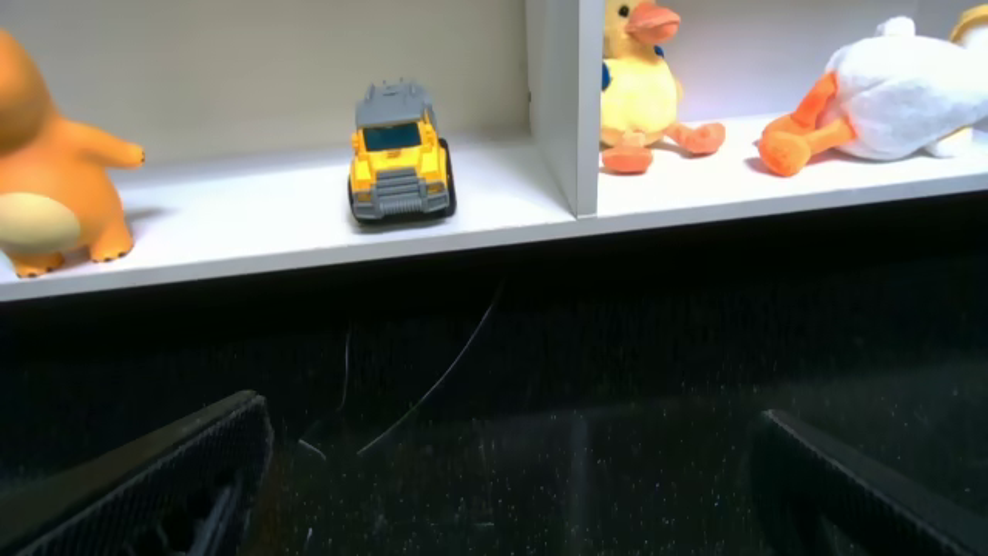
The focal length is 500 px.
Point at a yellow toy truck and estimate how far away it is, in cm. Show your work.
Position in the image: (399, 155)
Opposite edges: (352, 155), (446, 148)
Apparent size = √((446 - 352)² + (155 - 148)²) = 94 px
True size ≈ 5.5 cm
Distance from the camera = focal length × true size / apparent size = 500 × 5.5 / 94 = 29.3 cm
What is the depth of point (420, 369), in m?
0.335
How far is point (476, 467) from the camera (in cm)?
26.7
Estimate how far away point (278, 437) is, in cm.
29.7
